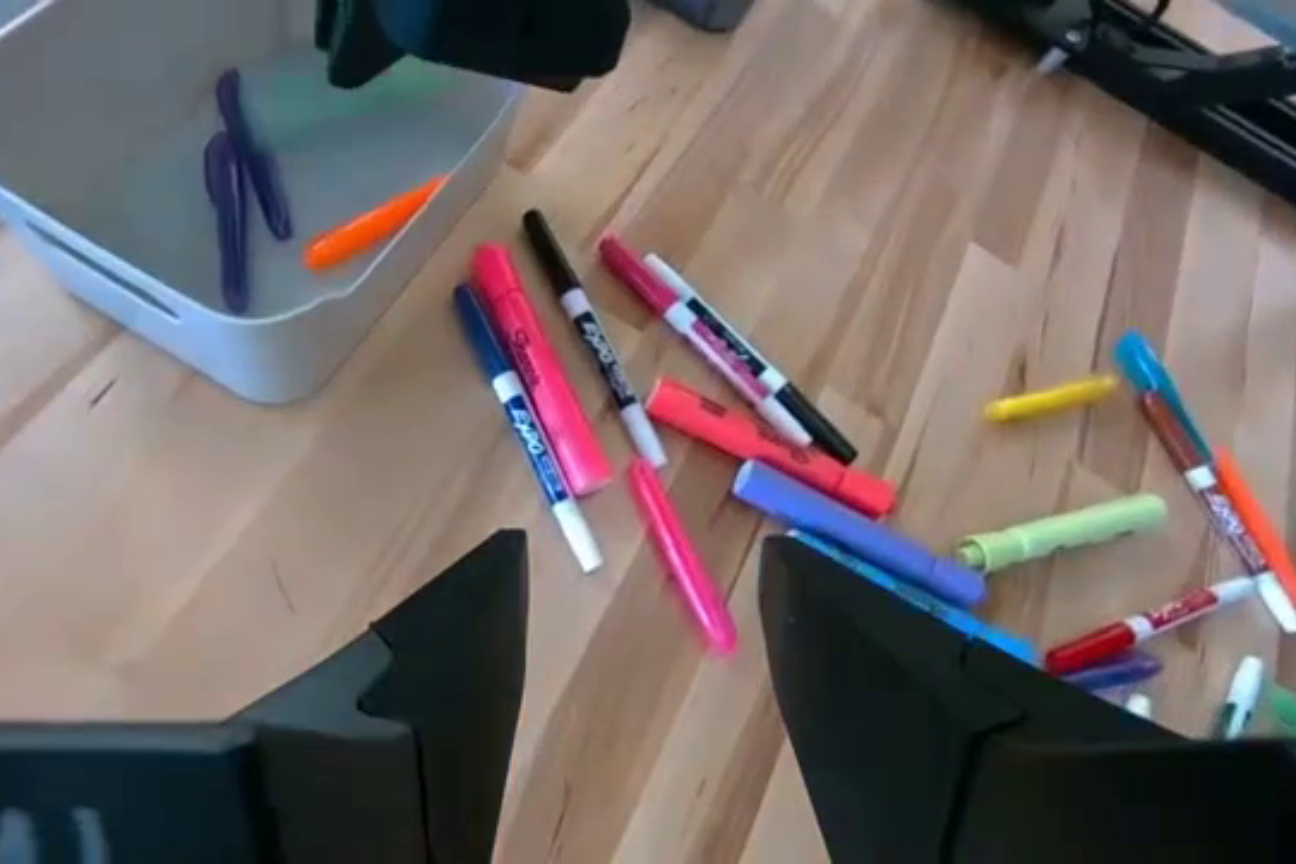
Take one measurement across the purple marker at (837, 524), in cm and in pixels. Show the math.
Real size ~ 12.2 cm
Edges: (737, 474), (982, 597)
Apparent size = sqrt((982 - 737)**2 + (597 - 474)**2) = 274 px
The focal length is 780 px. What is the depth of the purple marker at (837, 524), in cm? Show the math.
Depth = focal length * real size / apparent size = 780 * 12.2 / 274 = 34.7 cm
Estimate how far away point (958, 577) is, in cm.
34.1
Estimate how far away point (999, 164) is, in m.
0.477
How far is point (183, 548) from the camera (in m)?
0.283
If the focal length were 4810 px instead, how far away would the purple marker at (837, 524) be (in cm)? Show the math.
Depth = focal length * real size / apparent size = 4810 * 12.2 / 274 = 214.2 cm
